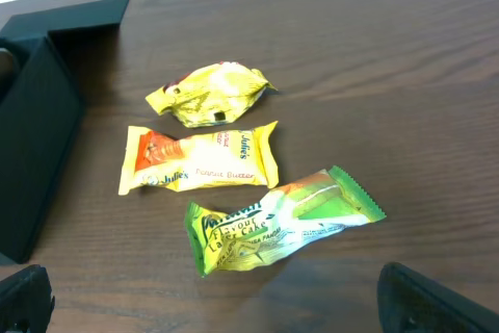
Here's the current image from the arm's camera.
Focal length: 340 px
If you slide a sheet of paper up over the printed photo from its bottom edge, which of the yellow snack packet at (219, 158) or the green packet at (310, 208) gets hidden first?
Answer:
The green packet
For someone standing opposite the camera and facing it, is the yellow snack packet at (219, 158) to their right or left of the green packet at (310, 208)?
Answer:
Right
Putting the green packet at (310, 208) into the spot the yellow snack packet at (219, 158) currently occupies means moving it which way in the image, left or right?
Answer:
Left
